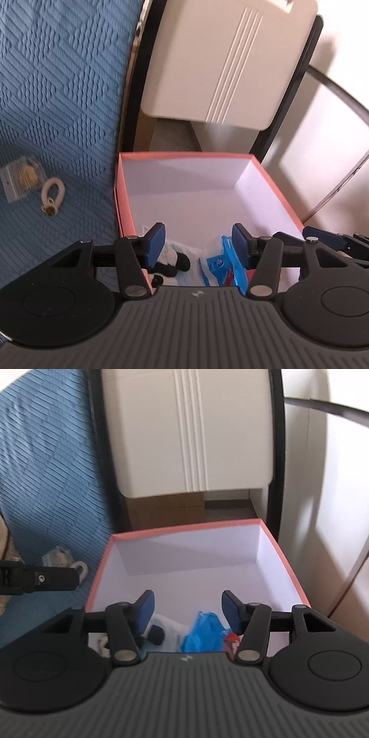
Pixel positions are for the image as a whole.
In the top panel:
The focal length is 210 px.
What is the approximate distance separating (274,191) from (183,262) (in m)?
0.23

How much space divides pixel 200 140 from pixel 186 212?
0.83 m

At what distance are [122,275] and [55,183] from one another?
39.4cm

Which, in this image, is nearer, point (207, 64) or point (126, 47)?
point (126, 47)

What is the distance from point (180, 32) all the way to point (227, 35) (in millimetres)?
79

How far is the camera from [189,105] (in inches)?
14.11

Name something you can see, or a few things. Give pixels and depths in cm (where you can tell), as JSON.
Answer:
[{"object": "white ring-shaped keychain", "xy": [53, 195]}, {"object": "blue quilted bedcover", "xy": [43, 99], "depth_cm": 27.0}, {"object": "small clear bag", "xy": [20, 179]}, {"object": "pink-rimmed box", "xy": [273, 182]}, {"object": "blue plastic packet", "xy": [225, 262], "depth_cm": 33.7}]

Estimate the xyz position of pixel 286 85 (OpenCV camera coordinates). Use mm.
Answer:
(215, -211, 380)

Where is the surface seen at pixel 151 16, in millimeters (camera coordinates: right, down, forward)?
(-51, -236, 229)

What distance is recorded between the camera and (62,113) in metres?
0.30

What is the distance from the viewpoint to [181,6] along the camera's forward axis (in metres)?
0.23

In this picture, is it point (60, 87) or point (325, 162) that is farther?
point (325, 162)

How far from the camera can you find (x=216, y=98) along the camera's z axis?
0.36 metres

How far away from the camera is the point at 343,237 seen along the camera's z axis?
0.18 m

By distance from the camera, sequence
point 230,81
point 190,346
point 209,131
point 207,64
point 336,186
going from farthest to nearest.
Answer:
point 209,131, point 336,186, point 230,81, point 207,64, point 190,346

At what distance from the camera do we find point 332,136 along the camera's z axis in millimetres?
405

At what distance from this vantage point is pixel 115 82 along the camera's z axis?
0.28 meters

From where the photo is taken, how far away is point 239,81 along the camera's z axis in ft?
1.15
